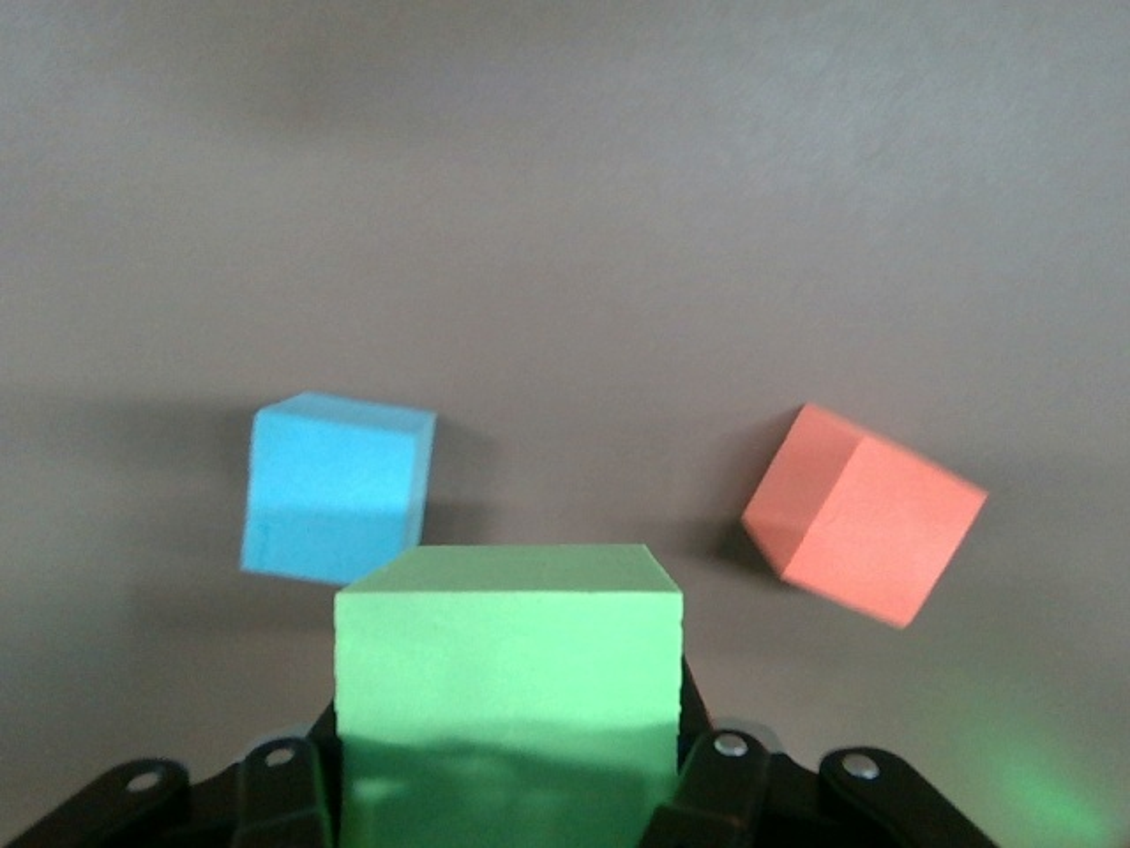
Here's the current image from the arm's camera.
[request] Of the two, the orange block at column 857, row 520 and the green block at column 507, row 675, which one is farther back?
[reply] the orange block
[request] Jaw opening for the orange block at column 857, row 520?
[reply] 7.9cm
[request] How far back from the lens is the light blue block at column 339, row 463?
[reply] 23.7cm
